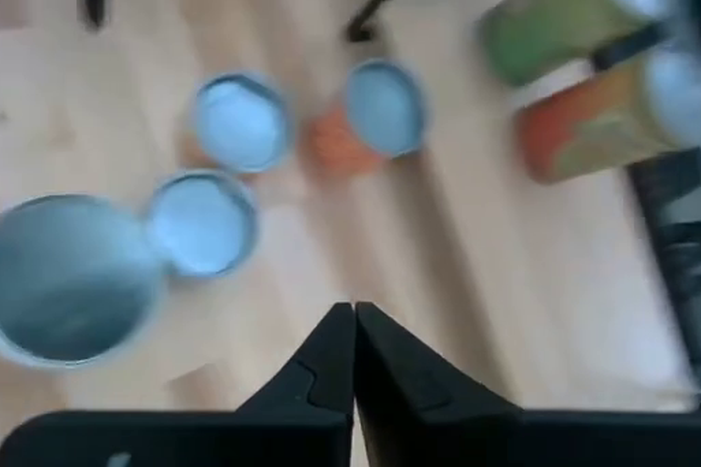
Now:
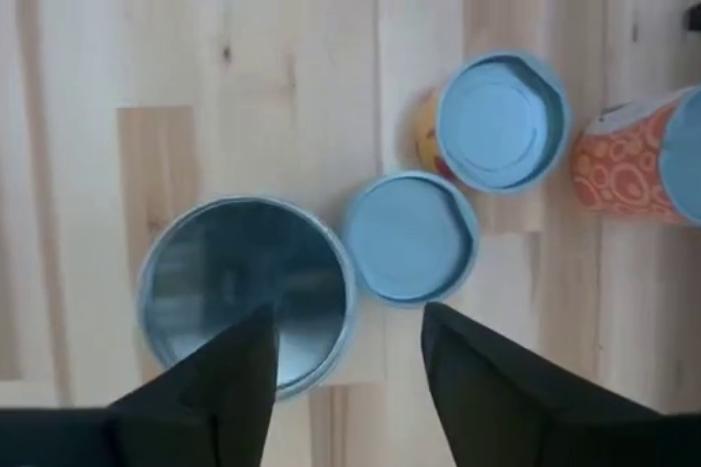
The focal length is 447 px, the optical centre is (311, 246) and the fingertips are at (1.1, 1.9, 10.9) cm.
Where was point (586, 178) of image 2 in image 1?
[323, 150]
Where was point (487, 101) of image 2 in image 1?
[227, 108]
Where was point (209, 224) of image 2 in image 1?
[18, 233]
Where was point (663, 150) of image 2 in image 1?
[348, 112]
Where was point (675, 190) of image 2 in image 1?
[367, 137]
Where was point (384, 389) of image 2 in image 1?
[231, 361]
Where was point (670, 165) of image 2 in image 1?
[357, 122]
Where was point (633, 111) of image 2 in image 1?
[330, 95]
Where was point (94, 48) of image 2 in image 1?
out of view
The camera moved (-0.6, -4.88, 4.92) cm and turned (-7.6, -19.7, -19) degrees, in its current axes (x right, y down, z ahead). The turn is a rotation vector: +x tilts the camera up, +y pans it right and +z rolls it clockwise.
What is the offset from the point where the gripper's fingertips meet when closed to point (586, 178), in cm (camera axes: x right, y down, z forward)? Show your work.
Same point in image 1: (323, 150)
Lens distortion: small
Without the rotation = (323, 150) rotated by (7.6, 19.7, 19) degrees = (532, 113)
Shift in y = 113 − 178 = -65 px
Pixels from centre = 113 − 246 = -133 px
Depth = (focal length × move down − pixels from centre × move ahead) ÷ shift = (447 × (-4.88) − (-133) × 4.92) ÷ (-65) = (-2181.36 − (-654.36)) ÷ (-65) = -1527 ÷ (-65) = 23.5 cm
Right of the camera ≈ 14.7 cm
Down from the camera ≈ -3.6 cm
From the fingertips = (right, down, depth) − fingertips = (14.7, -3.6, 23.5) − (1.1, 1.9, 10.9) = (13.6, -5.5, 12.6) cm
Between the fingers? no
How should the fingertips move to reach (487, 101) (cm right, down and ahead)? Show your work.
Same point in image 1: (227, 108)
Lens distortion: small
Without the rotation = (227, 108) rotated by (7.6, 19.7, 19) degrees = (443, 43)
Shift in y = 43 − 101 = -58 px
Pixels from centre = 43 − 246 = -203 px
Depth = (focal length × move down − pixels from centre × move ahead) ÷ shift = (447 × (-4.88) − (-203) × 4.92) ÷ (-58) = (-2181.36 − (-998.76)) ÷ (-58) = -1182.6 ÷ (-58) = 20.4 cm
Right of the camera = (x − centre x) × depth ÷ focal length = (487 − 311) × 20.4 ÷ 447 = 8.0 cm
Down from the camera = (y − centre y) × depth ÷ focal length = (101 − 246) × 20.4 ÷ 447 = -6.6 cm
From the fingertips = (right, down, depth) − fingertips = (8.0, -6.6, 20.4) − (1.1, 1.9, 10.9) = (6.9, -8.5, 9.5) cm
Between the fingers? no
